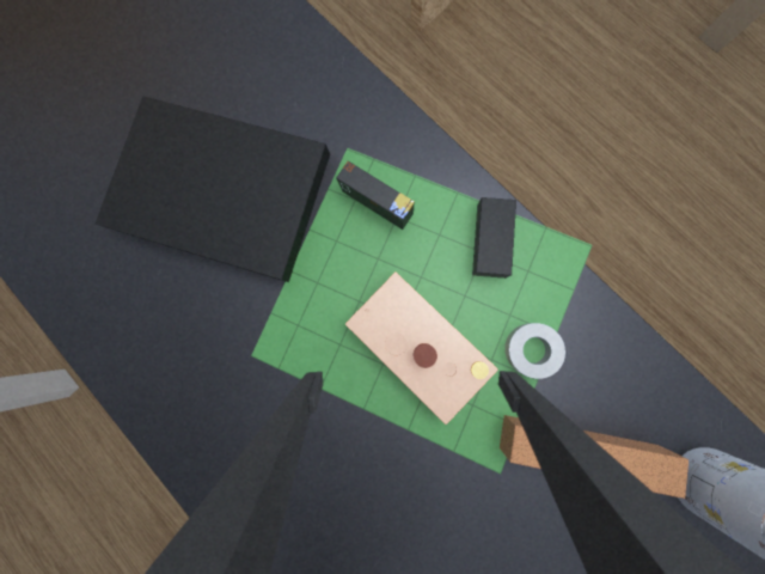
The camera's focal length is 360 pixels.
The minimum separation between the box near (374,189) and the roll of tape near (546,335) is 181mm.
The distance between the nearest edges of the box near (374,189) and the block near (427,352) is 59mm.
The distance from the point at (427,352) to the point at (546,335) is 143mm.
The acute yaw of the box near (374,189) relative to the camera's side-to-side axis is 34 degrees.
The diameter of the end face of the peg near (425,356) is 26mm.
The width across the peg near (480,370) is 18mm.
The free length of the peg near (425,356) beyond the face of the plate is 17mm.
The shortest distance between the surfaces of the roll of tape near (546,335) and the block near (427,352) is 21mm.
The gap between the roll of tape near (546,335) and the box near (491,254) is 59mm.
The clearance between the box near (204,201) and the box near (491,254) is 200mm.
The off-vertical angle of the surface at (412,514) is 90 degrees.
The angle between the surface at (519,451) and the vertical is 89 degrees.
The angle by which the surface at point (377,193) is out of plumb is 89 degrees.
